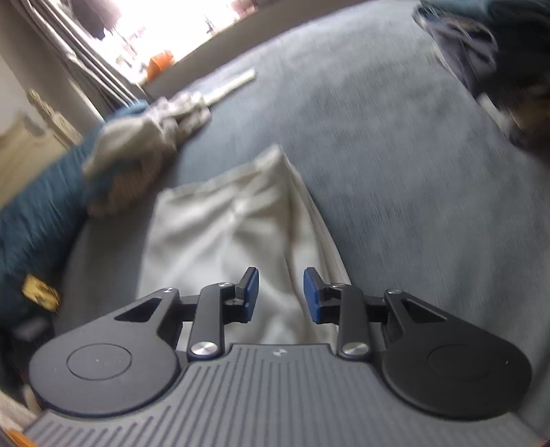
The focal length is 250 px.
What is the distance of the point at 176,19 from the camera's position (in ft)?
5.931

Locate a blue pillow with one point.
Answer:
[34,224]

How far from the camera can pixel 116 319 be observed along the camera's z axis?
61 millimetres

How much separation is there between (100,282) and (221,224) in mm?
389

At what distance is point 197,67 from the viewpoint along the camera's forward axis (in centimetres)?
159.7

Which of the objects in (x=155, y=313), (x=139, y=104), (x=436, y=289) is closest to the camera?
(x=155, y=313)

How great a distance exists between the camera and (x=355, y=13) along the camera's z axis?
69.1 cm

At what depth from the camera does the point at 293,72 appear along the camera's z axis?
548mm

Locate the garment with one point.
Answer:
(220, 234)

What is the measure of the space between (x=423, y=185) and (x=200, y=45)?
1869 mm

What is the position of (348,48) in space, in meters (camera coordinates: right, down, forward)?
(0.160, -0.389, 0.498)

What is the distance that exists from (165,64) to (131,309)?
7.302 ft

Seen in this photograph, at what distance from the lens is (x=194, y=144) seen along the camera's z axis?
57.0 centimetres

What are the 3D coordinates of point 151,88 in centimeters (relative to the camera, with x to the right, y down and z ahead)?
(-103.6, -101.2, 171.2)

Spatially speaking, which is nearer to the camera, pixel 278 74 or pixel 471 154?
pixel 471 154

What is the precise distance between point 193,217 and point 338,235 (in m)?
0.198

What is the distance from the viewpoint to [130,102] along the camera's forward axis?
155.7 cm

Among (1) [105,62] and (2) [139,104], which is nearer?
(2) [139,104]

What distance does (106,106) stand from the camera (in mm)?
1489
